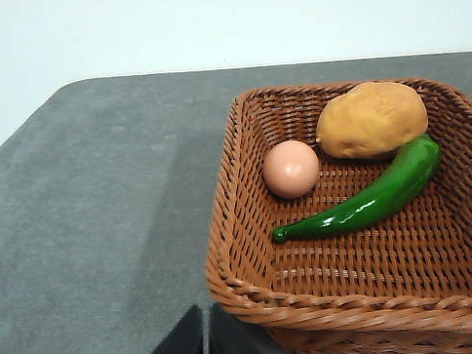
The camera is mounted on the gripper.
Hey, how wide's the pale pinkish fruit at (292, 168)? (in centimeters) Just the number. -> 4.4
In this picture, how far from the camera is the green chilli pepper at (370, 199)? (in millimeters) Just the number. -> 305
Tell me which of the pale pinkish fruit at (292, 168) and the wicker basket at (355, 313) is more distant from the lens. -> pale pinkish fruit
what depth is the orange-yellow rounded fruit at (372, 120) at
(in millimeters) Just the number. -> 352
